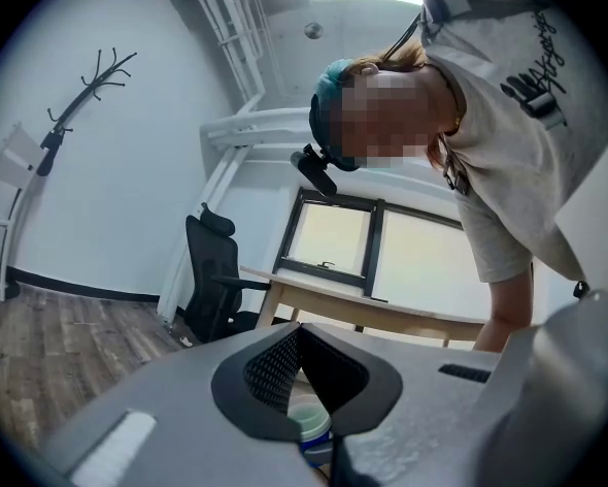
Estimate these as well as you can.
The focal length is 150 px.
Need depth of the point at <158, 255> from the camera. Measure in feet.
=> 4.2ft
Report the depth value at the point at <197, 151>. Measure in feet.
=> 4.7ft
how far away is the point at <245, 204> from the camera in this shot
Measure in feet.
=> 5.0ft
Where along the depth axis is the point at <396, 168>, counting from the camera (feet)?
=> 4.3ft
How distant is the point at <178, 298> from the point at <245, 204> (feet)?
=> 3.9ft
Give me the depth of the point at <178, 298>. Measure in feet.
=> 4.1ft
